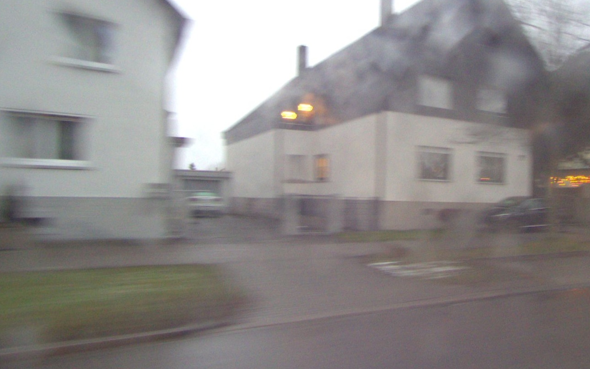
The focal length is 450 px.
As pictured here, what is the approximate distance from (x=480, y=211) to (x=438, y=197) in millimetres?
1718

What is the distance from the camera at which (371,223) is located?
1651 centimetres

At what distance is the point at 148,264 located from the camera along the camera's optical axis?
845cm

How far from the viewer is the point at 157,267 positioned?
7.94 metres

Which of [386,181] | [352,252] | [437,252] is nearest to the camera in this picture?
[437,252]

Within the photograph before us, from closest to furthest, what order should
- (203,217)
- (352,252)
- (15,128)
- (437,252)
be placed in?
(437,252) < (352,252) < (15,128) < (203,217)

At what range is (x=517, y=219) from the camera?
55.0 ft

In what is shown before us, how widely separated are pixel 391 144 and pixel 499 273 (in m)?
9.46

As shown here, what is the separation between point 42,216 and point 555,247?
13.7m

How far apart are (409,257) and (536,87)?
5.47 meters

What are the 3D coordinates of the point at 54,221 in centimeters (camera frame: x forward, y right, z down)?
(1291, -634, 96)

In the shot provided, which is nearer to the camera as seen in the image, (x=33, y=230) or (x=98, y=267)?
(x=98, y=267)

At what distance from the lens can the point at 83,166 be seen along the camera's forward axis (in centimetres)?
1321

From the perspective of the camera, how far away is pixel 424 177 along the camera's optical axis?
17.6m

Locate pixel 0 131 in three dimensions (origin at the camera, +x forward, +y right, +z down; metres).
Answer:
(12.64, -7.45, -1.31)

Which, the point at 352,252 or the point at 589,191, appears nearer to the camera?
the point at 352,252

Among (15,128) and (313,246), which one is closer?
(313,246)

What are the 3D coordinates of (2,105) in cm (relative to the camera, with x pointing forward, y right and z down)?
(1266, -742, -194)

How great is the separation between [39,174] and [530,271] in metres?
12.3

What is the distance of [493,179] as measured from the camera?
18.9m

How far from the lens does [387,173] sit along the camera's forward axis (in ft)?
55.5

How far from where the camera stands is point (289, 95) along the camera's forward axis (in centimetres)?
2218

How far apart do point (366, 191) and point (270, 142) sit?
271 inches
